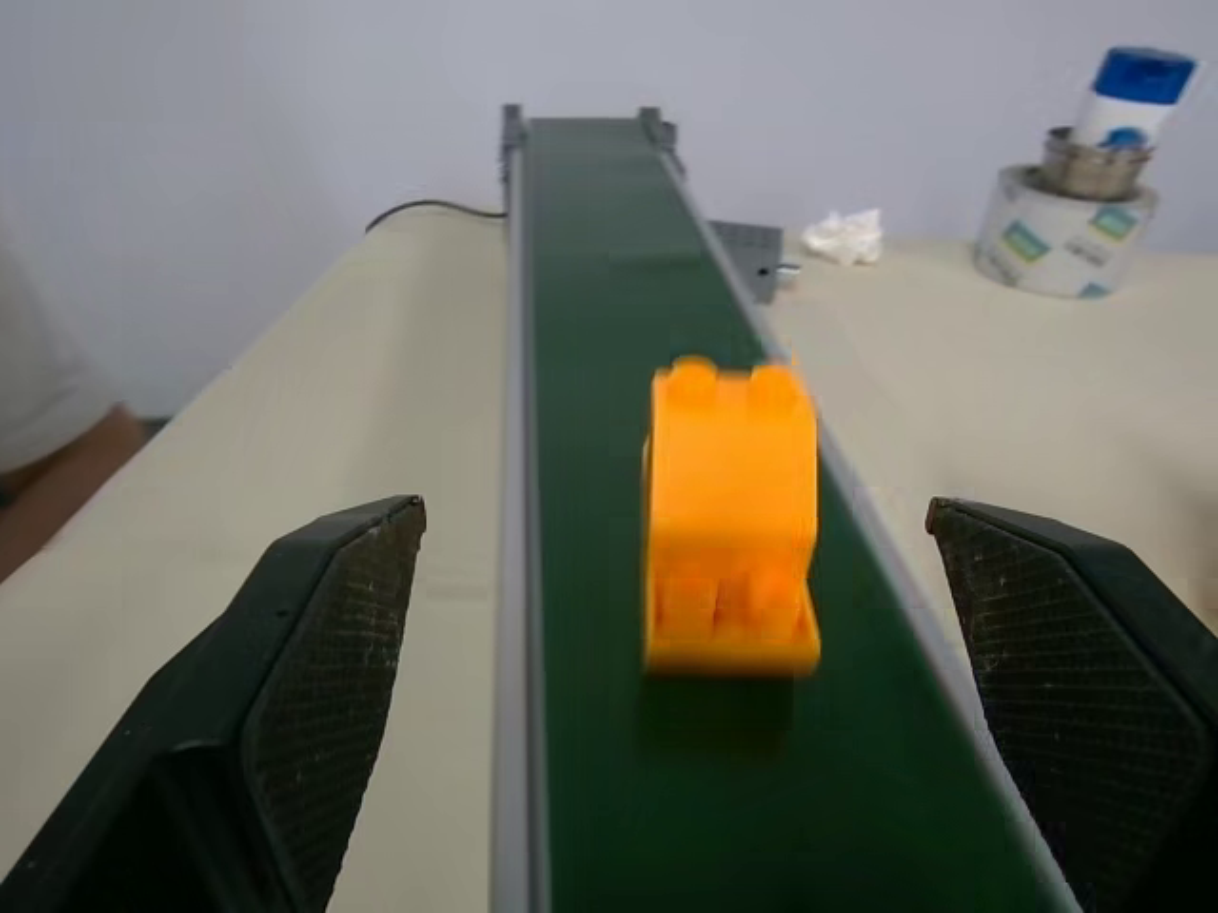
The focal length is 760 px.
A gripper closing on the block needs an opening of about 2.7 cm.
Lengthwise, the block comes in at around 5.2 cm.
